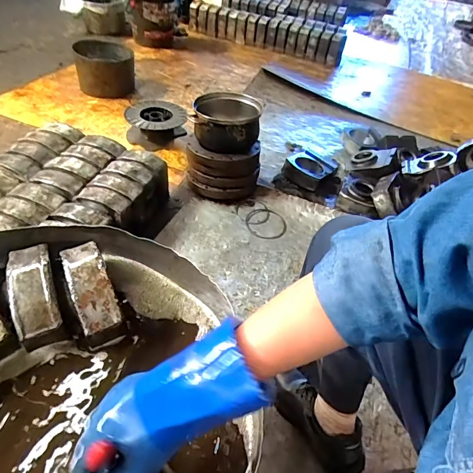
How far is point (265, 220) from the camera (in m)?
1.274
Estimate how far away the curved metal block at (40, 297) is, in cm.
57.5
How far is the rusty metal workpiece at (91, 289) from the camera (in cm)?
58.6
